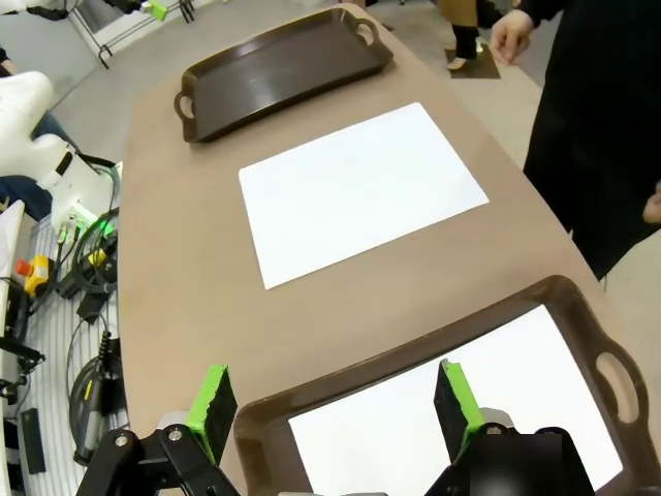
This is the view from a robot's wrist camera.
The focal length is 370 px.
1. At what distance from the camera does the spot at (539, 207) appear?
42 centimeters.
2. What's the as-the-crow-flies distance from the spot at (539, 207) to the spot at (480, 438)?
41 centimeters.
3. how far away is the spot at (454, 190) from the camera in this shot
45 centimeters.
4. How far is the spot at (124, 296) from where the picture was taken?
50 centimeters.
